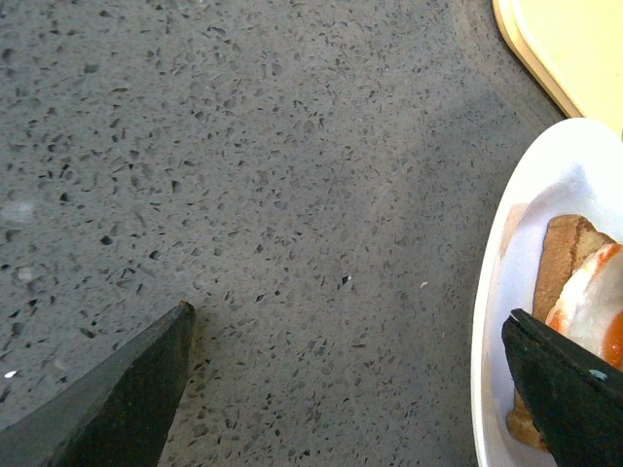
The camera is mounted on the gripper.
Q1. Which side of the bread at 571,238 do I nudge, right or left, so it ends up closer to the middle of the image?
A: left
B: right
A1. B

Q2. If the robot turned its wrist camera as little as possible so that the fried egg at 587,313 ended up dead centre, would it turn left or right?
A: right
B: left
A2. A

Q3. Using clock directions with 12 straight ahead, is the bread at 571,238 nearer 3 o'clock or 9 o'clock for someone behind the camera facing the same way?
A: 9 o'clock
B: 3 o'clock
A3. B

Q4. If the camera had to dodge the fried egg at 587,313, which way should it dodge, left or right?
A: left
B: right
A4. A

